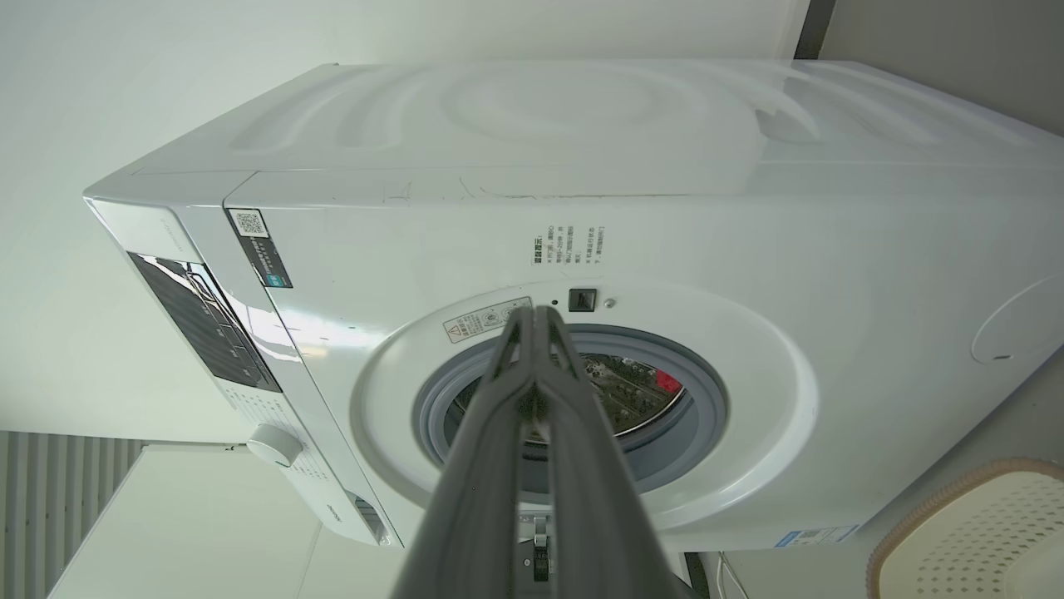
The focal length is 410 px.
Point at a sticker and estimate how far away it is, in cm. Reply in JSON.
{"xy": [570, 244], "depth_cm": 27.7}
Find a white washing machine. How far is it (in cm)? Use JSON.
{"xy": [777, 223], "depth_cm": 26.8}
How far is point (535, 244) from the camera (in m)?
0.278
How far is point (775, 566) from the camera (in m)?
0.866
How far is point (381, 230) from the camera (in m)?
0.272
